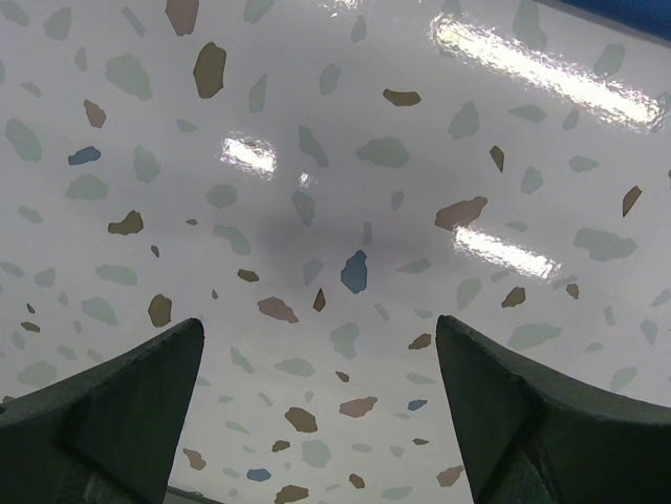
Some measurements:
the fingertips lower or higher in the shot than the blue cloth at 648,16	Lower.
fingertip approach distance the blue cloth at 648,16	7 centimeters.
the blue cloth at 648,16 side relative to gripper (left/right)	Right.
